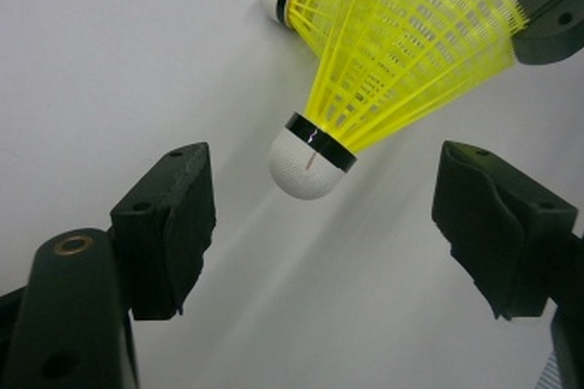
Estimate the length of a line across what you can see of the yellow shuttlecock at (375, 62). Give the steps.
True size ≈ 4.0 cm
Edge pixels: (337, 8), (416, 121)
Size in pixels = √((416 - 337)² + (121 - 8)²) = 138 px
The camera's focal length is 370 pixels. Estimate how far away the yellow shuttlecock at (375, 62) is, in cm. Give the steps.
Depth = focal length · true size / size in pixels = 370 · 4.0 / 138 = 10.7 cm
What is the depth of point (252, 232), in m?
0.196
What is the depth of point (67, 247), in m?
0.073
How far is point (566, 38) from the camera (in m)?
0.099
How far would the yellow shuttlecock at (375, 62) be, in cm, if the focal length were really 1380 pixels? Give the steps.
Depth = focal length · true size / size in pixels = 1380 · 4.0 / 138 = 40.0 cm
